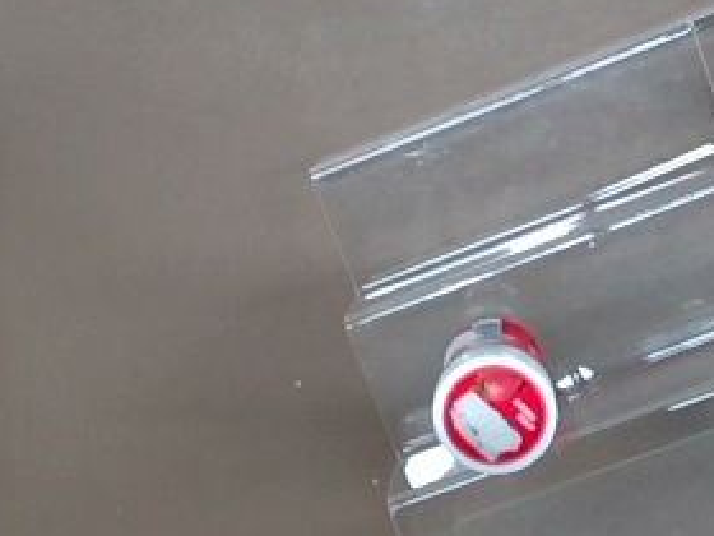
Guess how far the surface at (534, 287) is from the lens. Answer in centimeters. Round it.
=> Roughly 56 centimeters.
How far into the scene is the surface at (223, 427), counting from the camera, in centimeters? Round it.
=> Roughly 60 centimeters.
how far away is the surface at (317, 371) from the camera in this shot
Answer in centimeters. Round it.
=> Roughly 59 centimeters.
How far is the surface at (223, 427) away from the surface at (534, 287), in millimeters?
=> Roughly 200 millimeters.
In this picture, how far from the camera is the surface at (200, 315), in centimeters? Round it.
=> Roughly 60 centimeters.
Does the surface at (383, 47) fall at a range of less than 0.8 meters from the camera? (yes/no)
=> Yes.
